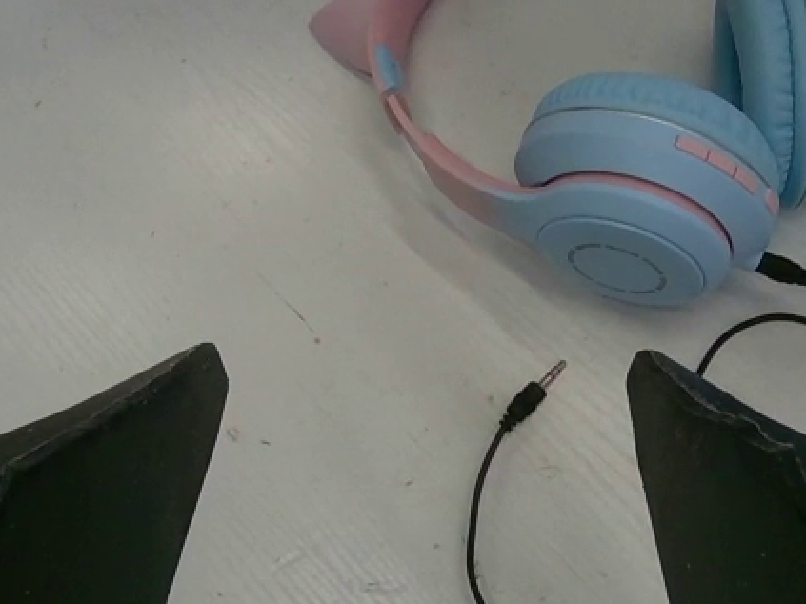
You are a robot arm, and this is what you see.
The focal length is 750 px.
Is the blue ear cup near (669, 170) closer to the camera or farther from it than the cat ear near (338, 25)?
closer
From the camera's view, compared with the cat ear near (338, 25), is the blue ear cup near (669, 170) right or left?
right
Does the blue ear cup near (669, 170) span more than 140 mm in width? (Y/N)
N
Hey, in this wrist-cam shot, is the blue ear cup near (669, 170) down or up from the cat ear near (338, 25)?
down
